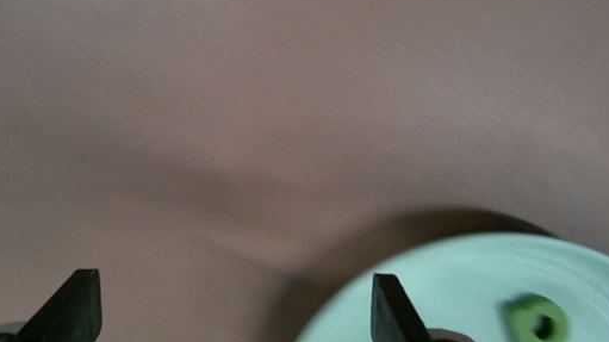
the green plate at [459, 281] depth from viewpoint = 21.0 centimeters
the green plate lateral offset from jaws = Right by 9.9 centimeters
